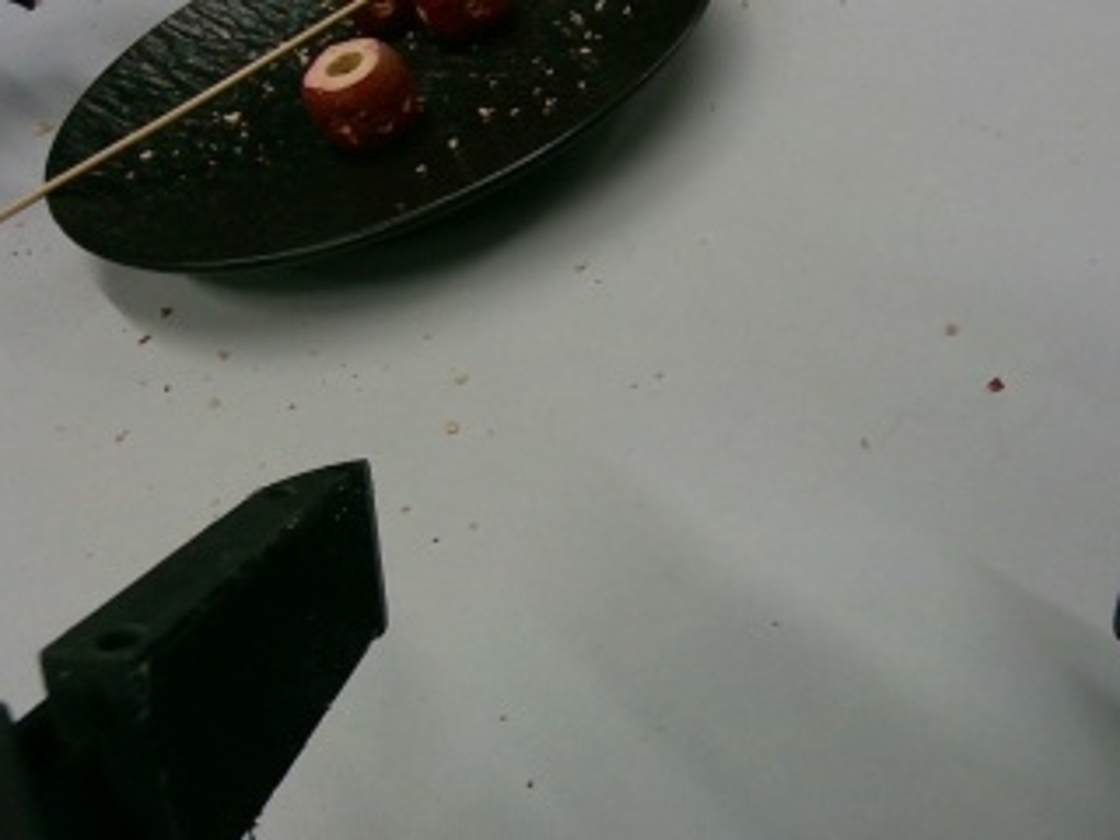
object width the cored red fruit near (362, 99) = 2.9 centimetres.
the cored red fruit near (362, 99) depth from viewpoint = 20.3 centimetres.
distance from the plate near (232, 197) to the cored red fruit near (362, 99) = 4.5 centimetres.
